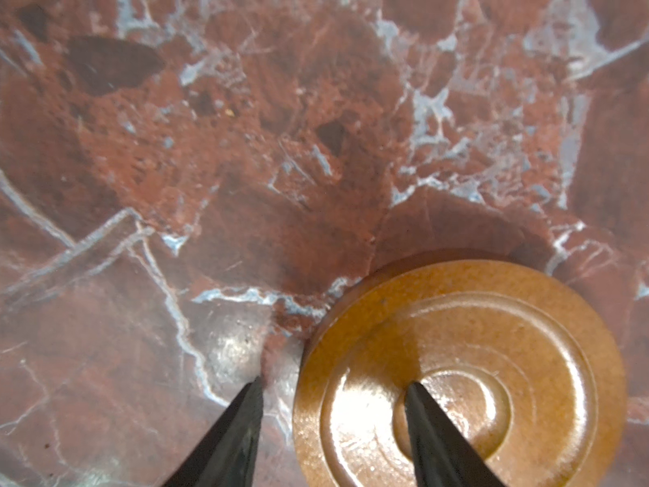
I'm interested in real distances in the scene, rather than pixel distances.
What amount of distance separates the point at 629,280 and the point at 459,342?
0.205 feet

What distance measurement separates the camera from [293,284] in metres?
0.093

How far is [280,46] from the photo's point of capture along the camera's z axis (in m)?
0.079

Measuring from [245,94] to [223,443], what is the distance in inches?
3.46

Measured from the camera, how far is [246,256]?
0.303 feet

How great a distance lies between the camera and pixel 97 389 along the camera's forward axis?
107 mm

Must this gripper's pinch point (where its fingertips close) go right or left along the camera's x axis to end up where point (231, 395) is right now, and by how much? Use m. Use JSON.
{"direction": "left", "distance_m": 0.037}

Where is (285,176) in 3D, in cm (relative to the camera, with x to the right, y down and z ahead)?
(-1.2, -2.0, 8.6)

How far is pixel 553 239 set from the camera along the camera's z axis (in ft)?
0.283

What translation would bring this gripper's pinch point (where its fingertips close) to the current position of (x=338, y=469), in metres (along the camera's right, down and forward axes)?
(0.002, 0.023, 0.001)

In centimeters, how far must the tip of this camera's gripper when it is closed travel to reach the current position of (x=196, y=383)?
5.1

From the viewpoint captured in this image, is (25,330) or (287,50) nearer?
(287,50)

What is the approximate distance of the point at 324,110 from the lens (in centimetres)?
8.2

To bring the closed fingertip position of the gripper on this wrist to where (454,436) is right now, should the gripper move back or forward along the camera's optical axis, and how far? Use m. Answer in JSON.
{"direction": "back", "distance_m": 0.027}

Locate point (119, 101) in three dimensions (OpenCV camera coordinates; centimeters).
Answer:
(-6.1, -4.0, 8.4)

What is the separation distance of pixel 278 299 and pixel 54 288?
78 mm

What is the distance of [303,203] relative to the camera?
8.8 cm

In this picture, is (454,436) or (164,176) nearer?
(454,436)

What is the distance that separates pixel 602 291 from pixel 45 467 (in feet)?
0.727

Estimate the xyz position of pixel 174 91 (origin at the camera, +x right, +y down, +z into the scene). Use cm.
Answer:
(-4.4, -4.2, 8.3)

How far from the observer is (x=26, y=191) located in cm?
9.2

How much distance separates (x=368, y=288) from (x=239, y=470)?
62 mm

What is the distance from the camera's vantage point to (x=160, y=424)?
0.109 metres

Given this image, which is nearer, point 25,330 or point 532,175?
point 532,175
